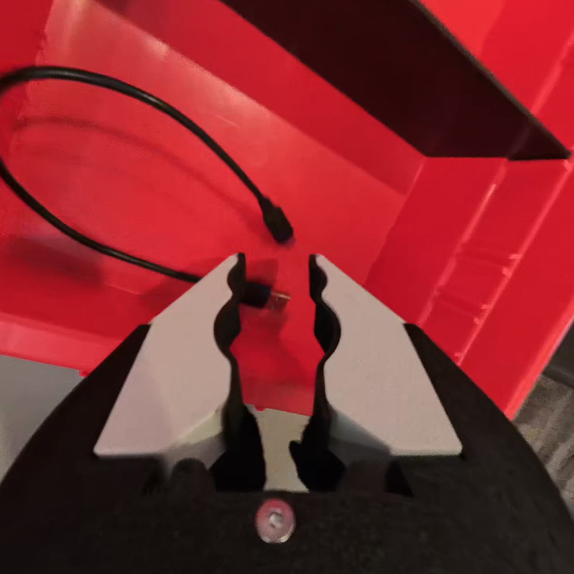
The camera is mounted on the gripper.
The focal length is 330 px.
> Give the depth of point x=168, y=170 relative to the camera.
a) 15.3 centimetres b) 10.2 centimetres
a
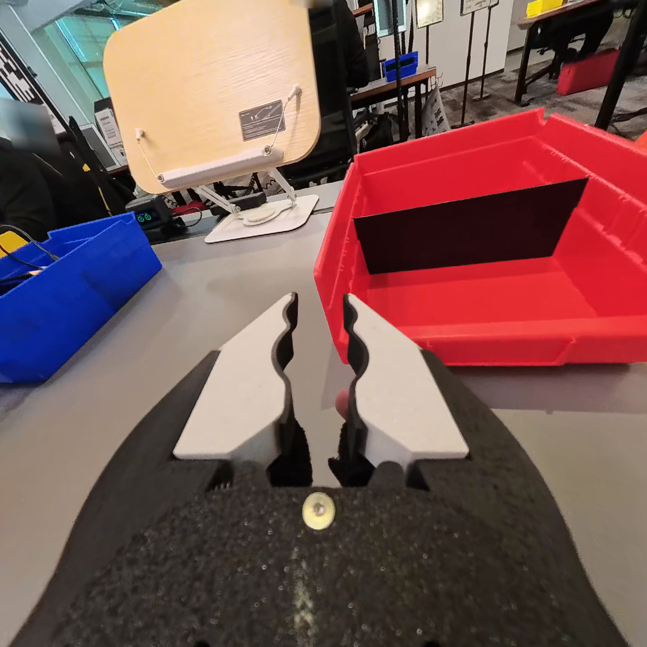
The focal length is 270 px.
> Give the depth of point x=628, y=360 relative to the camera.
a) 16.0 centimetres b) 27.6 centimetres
a
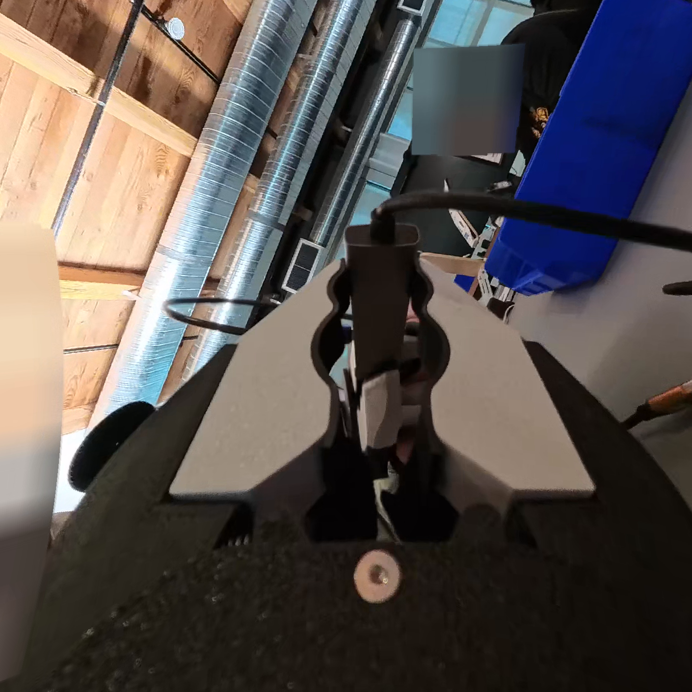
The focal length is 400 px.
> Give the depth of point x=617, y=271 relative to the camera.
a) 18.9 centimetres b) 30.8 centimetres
b
